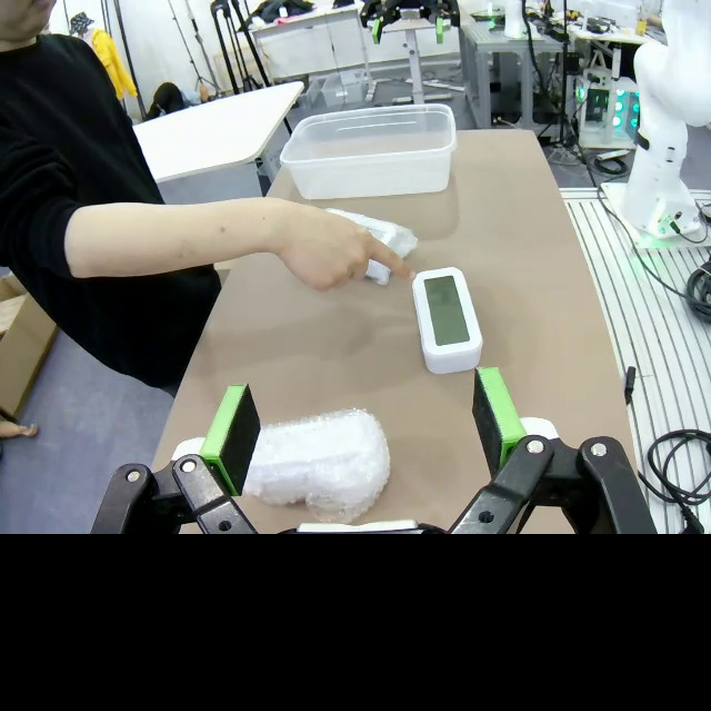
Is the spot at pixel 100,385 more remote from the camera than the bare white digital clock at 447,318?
Yep
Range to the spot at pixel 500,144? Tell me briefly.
0.831 meters, roughly.
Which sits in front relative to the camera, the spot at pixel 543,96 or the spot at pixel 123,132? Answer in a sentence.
The spot at pixel 123,132 sits closer.
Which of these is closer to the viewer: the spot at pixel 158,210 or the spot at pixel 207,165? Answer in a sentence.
The spot at pixel 158,210 is the nearer one.
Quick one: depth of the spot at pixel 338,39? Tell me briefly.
Around 3.669 meters.
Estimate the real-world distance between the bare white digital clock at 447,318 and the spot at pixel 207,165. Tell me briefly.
Around 0.823 meters.
